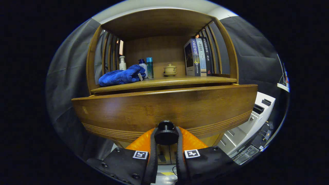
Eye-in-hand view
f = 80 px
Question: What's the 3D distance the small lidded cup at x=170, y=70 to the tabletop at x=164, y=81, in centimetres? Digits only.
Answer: 28.4

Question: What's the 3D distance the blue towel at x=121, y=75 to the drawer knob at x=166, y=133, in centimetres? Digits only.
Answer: 26.6

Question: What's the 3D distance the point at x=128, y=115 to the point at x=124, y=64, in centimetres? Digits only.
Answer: 45.7

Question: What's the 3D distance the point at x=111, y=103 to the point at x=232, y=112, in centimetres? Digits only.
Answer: 26.2

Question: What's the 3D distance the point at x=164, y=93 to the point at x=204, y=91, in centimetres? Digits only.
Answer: 6.9

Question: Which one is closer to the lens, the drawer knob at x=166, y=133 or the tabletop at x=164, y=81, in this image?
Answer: drawer knob

